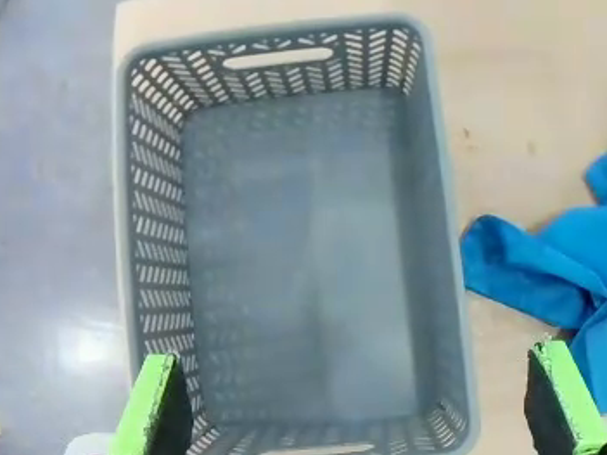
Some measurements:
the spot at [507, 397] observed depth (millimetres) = 495
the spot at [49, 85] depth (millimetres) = 1526
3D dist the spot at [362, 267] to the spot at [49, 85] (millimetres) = 1301
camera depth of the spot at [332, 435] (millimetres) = 466
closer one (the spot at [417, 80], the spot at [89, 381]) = spot at [417, 80]
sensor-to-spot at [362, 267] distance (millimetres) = 515
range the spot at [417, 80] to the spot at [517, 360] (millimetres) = 246
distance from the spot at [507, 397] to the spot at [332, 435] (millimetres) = 152
